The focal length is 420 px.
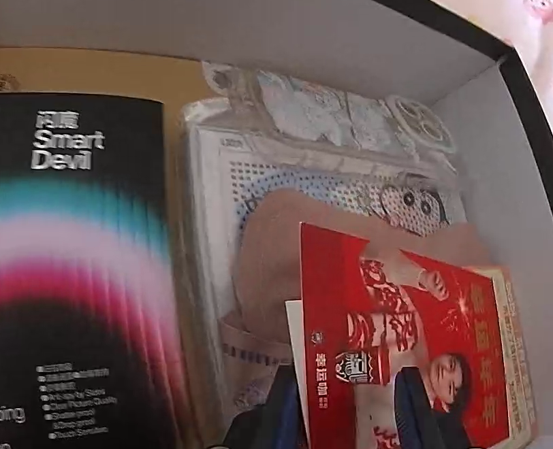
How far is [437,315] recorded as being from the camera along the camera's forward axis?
15.1 centimetres

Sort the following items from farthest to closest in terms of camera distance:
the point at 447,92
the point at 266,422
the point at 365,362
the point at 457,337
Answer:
the point at 447,92
the point at 457,337
the point at 365,362
the point at 266,422

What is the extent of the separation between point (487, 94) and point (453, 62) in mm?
30

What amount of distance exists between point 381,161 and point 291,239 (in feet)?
0.241

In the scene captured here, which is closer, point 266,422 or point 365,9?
point 266,422

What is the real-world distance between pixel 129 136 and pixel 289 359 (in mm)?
97

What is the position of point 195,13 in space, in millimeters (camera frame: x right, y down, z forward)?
(-37, -91, 162)

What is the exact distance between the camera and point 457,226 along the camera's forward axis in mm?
215

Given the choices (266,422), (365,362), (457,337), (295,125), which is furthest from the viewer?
(295,125)

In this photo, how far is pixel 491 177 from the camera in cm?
21.9

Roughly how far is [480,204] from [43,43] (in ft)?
0.810

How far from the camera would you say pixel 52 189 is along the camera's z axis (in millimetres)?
123

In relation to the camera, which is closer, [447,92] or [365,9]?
[365,9]

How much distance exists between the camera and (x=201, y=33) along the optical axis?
17.5 centimetres

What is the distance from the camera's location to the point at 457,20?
0.592 feet

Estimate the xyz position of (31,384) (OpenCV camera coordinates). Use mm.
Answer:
(-74, 43, 101)

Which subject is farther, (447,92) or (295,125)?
(447,92)

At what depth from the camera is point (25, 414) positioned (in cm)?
9.7

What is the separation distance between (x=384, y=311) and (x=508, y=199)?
12.7 centimetres

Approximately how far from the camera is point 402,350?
0.436 feet

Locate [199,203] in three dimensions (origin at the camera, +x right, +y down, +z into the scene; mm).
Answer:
(-28, -8, 152)

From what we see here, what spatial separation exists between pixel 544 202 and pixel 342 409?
15.8 centimetres

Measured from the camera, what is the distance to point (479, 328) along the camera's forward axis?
0.168 m
